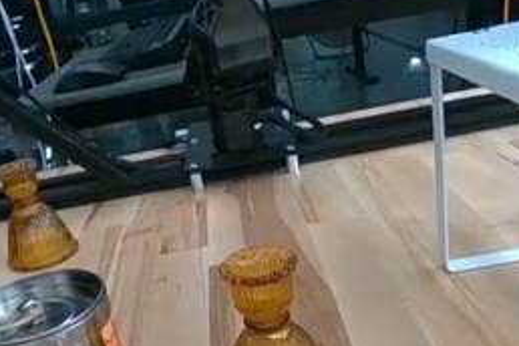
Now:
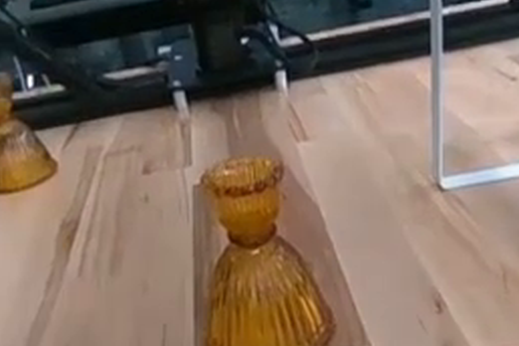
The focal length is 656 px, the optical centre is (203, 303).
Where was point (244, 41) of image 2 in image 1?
[257, 126]
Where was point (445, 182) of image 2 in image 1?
[452, 265]
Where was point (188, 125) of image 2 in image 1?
[204, 206]
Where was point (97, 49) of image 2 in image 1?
[115, 130]
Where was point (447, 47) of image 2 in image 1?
[450, 134]
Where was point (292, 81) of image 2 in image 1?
[304, 164]
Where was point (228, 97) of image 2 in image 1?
[242, 179]
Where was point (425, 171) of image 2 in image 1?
[432, 255]
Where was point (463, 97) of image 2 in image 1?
[467, 181]
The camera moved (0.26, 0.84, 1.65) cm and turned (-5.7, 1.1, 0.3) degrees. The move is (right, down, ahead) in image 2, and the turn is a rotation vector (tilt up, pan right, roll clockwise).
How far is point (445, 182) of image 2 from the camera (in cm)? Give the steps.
Match in image 1: (452, 265)
Lens distortion: small
With the camera's turn undone = (452, 265) rotated by (5.7, -1.1, -0.3) degrees = (440, 198)
Parallax in y = 198 - 182 = 16 px
Pixels from centre = 198 - 303 = -105 px
Depth = (focal length × move down - pixels from centre × move ahead) / parallax = (656 × 0.84 - (-105) × 1.65) / 16 = (551.04 - (-173.25)) / 16 = 724.29 / 16 = 45.3 cm
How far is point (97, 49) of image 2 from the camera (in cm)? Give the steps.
Match in image 1: (115, 130)
Lens distortion: small
With the camera's turn undone = (115, 130) rotated by (5.7, -1.1, -0.3) degrees = (98, 58)
Parallax in y = 58 - 49 = 9 px, too small to triangulate
Depth by eye ≈ 91.5 cm
